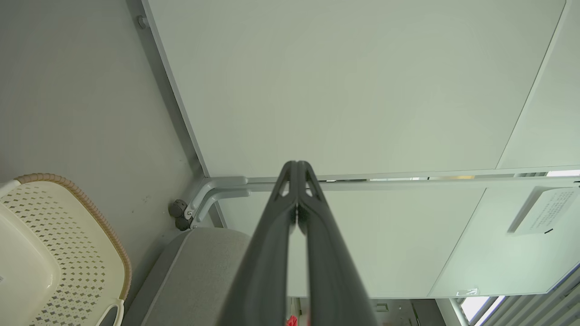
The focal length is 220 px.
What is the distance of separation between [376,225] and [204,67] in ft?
3.155

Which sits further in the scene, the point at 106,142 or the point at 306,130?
the point at 306,130

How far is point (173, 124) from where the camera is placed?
2.708ft

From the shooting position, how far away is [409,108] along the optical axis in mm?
712

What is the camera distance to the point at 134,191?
0.632 metres

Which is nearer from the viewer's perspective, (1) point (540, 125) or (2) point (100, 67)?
(2) point (100, 67)

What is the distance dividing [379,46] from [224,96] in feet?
1.616

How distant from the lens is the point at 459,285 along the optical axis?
4.240ft

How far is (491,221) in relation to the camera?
97.3 cm

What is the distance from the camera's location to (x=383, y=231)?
3.461 feet

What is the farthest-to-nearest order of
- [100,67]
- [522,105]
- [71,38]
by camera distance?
[522,105] > [100,67] > [71,38]

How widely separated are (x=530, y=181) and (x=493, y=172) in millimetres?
179

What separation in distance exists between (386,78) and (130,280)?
2.635ft

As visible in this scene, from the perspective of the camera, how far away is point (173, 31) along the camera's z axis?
627mm

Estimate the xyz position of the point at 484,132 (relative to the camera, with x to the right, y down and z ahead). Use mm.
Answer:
(657, -81, 734)

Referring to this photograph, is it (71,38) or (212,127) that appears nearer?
(71,38)

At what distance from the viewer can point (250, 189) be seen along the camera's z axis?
3.124 feet

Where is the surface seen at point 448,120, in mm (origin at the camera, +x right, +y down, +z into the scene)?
(519, -118, 722)

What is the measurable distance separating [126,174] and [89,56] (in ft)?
1.004

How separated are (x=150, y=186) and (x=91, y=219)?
340 millimetres

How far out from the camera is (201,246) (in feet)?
2.150

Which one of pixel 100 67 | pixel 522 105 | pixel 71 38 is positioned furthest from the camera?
pixel 522 105

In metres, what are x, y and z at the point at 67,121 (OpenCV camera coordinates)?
(-0.477, -0.076, 0.453)
